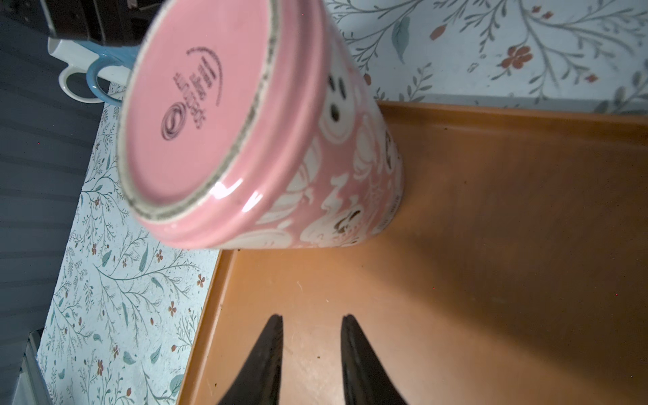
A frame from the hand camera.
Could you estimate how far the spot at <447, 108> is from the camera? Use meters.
0.127 meters
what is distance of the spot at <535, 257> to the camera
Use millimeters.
108 millimeters
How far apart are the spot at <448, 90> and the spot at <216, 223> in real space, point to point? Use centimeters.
15.3 centimeters
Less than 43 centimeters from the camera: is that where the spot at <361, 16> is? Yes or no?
yes
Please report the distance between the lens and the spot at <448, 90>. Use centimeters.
14.0 centimeters
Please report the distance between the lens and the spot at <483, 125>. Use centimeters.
12.4 centimeters
